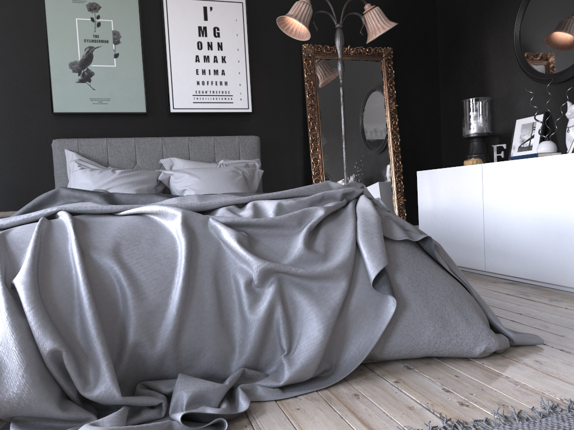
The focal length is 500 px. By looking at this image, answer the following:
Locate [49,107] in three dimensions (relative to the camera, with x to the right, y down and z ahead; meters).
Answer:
(-2.04, -1.01, 4.25)

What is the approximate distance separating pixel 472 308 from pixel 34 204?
2080 millimetres

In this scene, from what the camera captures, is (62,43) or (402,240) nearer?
(402,240)

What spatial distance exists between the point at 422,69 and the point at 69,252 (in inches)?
177

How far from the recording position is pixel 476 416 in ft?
5.07

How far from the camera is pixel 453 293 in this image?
83.3 inches

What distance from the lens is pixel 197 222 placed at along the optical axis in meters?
2.02

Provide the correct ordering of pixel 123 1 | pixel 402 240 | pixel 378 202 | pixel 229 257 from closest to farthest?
pixel 229 257 < pixel 402 240 < pixel 378 202 < pixel 123 1

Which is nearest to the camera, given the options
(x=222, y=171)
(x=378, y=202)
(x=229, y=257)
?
(x=229, y=257)

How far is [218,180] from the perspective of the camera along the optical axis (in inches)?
156

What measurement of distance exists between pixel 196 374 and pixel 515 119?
146 inches

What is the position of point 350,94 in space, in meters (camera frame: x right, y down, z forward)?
(0.63, -1.31, 5.00)

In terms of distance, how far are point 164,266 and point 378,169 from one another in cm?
354

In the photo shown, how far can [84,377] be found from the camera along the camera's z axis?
5.22 ft

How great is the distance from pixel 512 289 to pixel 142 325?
2.61m

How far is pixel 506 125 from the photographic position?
4.47m

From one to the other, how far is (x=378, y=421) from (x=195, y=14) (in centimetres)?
408

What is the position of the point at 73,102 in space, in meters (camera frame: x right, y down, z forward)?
(-1.83, -1.05, 4.26)

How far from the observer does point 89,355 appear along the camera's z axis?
5.34ft

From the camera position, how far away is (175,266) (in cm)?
190

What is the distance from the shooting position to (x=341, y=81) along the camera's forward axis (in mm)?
4315

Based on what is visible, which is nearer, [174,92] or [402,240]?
[402,240]

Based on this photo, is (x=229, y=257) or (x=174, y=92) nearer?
(x=229, y=257)
